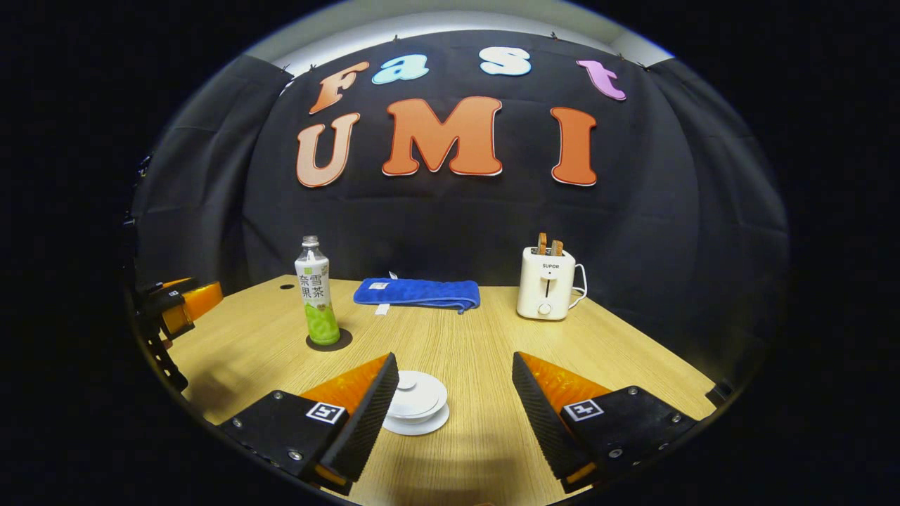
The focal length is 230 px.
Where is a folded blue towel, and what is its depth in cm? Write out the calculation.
Location: (418, 292)
Edge pixels: (354, 294), (479, 297)
Apparent size = √((479 - 354)² + (297 - 294)²) = 125 px
Physical size ≈ 35.2 cm
Distance from the camera = focal length × physical size / apparent size = 230 × 35.2 / 125 = 64.8 cm
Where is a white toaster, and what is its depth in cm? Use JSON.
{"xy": [544, 282], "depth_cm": 48.0}
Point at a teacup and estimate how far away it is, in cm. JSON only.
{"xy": [417, 403], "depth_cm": 17.2}
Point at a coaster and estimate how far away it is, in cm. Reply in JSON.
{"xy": [343, 341], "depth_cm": 36.2}
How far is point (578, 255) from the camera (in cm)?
70.4
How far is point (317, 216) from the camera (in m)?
0.719
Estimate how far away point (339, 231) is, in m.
0.734
